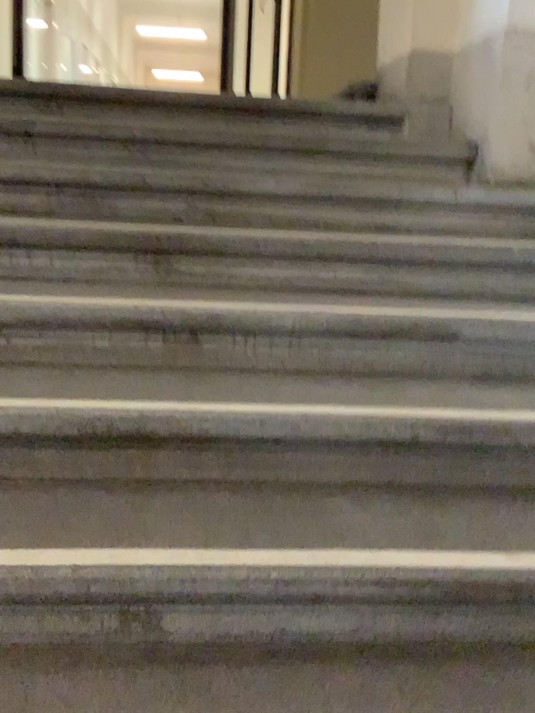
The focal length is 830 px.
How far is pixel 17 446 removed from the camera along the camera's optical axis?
1.54m

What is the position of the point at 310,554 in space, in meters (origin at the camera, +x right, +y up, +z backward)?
(0.07, -0.30, -1.29)

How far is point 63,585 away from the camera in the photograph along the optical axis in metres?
1.23

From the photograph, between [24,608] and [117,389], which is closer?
[24,608]

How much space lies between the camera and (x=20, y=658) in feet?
4.09

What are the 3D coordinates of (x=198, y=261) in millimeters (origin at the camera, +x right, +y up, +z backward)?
(-176, 241, -2098)

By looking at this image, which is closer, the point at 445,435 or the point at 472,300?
the point at 445,435

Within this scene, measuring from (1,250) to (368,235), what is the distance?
98 centimetres

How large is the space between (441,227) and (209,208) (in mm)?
670

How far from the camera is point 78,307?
1.83 metres

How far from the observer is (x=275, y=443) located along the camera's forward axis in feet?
5.12

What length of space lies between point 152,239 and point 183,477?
2.71 ft

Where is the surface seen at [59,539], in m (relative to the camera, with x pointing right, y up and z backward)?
(-0.32, -0.28, -1.31)

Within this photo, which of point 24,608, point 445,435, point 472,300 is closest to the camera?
point 24,608

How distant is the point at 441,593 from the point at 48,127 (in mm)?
1917

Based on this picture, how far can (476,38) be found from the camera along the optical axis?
2.82 m

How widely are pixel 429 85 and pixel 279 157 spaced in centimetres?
79

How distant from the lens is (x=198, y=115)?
8.77 feet

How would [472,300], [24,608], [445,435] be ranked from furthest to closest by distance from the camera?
[472,300]
[445,435]
[24,608]

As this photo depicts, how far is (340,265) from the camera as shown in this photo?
7.08 feet

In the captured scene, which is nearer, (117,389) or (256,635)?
(256,635)

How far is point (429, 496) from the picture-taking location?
1.55 meters

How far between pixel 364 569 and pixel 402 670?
15 cm
